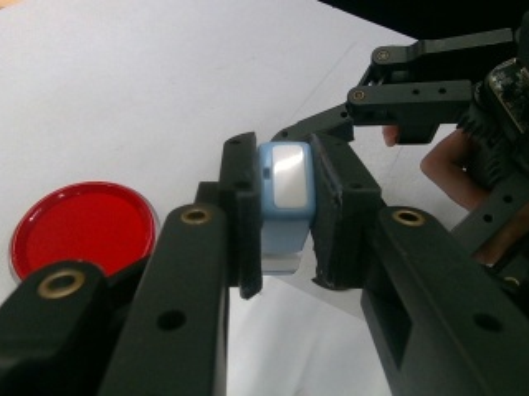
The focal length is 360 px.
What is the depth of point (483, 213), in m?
0.132
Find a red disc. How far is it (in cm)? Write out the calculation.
Location: (91, 225)
Opposite edges: (16, 231), (155, 226)
Apparent size = sqrt((155 - 16)^2 + (231 - 226)^2) = 139 px
True size: about 7.3 cm
Depth = focal length * true size / apparent size = 360 * 7.3 / 139 = 18.9 cm
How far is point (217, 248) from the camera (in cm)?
7.0
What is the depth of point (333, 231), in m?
0.089
